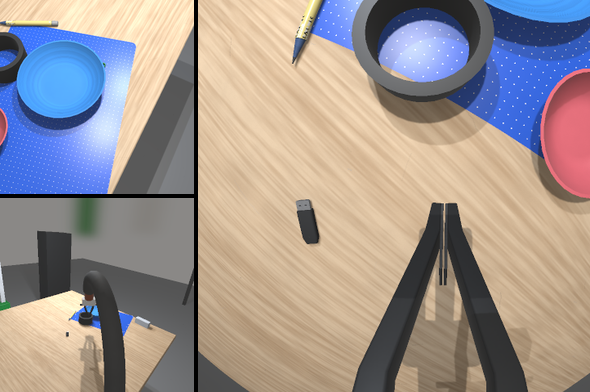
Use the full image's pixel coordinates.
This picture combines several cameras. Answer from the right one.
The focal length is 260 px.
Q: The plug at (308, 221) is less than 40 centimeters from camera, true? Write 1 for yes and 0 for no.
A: 1
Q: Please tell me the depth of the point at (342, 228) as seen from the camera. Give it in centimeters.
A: 24.3 centimeters.
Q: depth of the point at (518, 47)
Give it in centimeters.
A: 18.1 centimeters.
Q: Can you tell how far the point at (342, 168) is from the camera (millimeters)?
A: 228 millimeters.
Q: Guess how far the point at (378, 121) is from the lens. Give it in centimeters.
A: 21.4 centimeters.
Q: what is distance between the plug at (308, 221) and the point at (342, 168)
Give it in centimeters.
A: 6.0 centimeters.
